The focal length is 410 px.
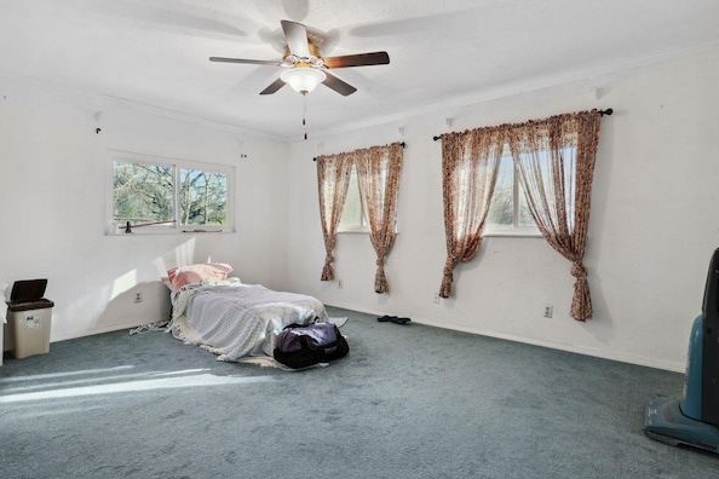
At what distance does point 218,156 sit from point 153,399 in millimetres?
3666

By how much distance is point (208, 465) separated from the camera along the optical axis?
6.57 ft

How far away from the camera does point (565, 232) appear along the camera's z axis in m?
3.77

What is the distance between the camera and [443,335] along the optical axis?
4.41 metres

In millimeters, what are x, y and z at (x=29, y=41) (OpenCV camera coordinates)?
(-2592, -1555, 3203)

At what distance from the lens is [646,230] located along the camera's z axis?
3466mm

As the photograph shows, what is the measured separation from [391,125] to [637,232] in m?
2.99

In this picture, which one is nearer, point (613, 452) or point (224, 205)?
point (613, 452)

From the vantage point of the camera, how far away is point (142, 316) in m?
4.90

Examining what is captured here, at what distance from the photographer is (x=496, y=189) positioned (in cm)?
438

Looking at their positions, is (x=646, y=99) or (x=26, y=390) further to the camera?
(x=646, y=99)

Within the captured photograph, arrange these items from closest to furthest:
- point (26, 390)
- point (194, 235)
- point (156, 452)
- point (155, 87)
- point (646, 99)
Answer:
point (156, 452)
point (26, 390)
point (646, 99)
point (155, 87)
point (194, 235)

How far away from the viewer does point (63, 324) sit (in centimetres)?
426

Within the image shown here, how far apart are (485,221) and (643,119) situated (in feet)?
5.35

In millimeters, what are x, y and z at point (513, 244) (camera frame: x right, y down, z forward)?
(1597, 57, 4223)

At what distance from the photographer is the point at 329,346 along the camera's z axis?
3567 mm

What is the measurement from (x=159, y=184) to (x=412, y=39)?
11.8ft

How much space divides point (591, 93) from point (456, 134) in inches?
53.0

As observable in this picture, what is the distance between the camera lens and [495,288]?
14.3 ft

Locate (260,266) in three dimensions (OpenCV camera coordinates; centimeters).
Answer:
(-149, 41, 618)

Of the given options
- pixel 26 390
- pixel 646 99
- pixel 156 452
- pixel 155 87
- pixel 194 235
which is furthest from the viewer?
pixel 194 235

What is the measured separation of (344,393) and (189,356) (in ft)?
5.47

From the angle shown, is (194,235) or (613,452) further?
(194,235)
